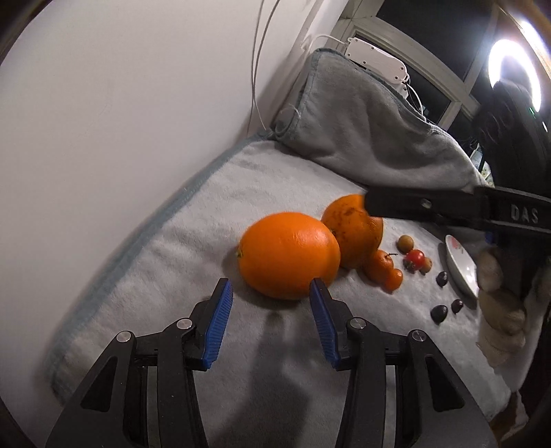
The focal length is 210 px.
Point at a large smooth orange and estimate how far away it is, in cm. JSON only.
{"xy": [289, 255], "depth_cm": 12.8}
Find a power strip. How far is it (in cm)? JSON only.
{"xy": [377, 63], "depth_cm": 26.8}
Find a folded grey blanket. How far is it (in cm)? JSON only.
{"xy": [372, 127], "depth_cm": 32.1}
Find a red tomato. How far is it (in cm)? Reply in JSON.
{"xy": [415, 258], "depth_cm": 24.5}
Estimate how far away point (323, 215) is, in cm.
20.5
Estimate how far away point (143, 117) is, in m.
0.10
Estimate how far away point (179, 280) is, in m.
0.14
